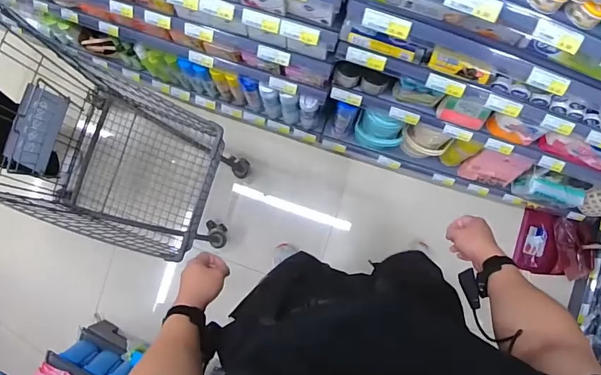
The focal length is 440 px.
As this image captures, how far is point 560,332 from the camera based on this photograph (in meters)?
0.462

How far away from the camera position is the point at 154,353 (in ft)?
1.750

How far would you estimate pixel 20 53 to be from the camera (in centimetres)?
100.0

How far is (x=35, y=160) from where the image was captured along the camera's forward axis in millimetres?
1032

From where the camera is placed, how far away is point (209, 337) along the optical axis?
688 mm

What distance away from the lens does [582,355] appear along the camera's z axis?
401 millimetres

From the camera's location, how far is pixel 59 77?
1.157 metres

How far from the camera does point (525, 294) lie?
1.828 ft
